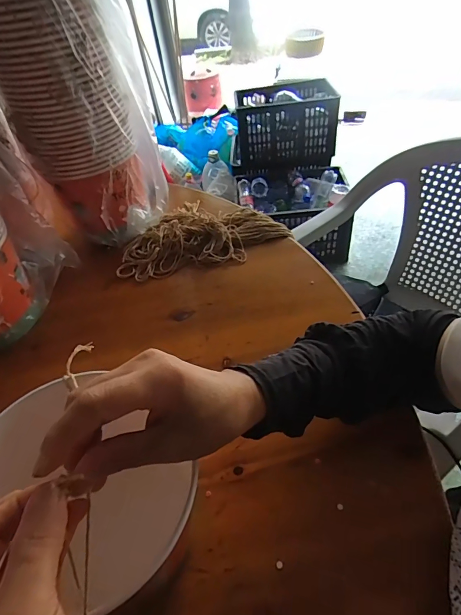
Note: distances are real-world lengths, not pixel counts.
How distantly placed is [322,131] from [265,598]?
5.940 ft

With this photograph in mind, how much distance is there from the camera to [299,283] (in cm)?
54.7

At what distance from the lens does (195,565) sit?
12.60 inches

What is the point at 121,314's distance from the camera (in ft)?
1.754

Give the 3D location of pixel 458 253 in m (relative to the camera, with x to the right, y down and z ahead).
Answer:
(0.532, -0.126, 0.864)

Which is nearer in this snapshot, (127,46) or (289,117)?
(127,46)

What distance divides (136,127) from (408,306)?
2.526 feet

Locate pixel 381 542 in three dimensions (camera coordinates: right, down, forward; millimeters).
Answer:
(130, 202, 320)

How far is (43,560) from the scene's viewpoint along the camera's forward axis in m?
0.155

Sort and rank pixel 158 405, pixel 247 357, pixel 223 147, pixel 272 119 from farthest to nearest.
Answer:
1. pixel 223 147
2. pixel 272 119
3. pixel 247 357
4. pixel 158 405

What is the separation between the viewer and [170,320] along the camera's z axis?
52.0 cm

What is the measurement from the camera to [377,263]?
5.544ft

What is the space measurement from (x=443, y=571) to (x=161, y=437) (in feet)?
0.879

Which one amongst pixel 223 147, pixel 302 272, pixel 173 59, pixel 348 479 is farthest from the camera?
pixel 173 59

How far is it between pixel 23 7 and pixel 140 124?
0.175 meters

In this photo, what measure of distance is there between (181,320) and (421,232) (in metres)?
0.688

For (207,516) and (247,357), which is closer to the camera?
(207,516)

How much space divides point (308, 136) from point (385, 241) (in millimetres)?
603

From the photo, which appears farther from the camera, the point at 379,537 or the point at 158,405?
the point at 379,537

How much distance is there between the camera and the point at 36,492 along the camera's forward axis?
18.2 centimetres

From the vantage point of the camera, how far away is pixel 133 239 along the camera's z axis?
0.629 meters

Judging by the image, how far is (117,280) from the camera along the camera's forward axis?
585 millimetres

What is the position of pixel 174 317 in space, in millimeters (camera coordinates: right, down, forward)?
(-79, 15, 524)
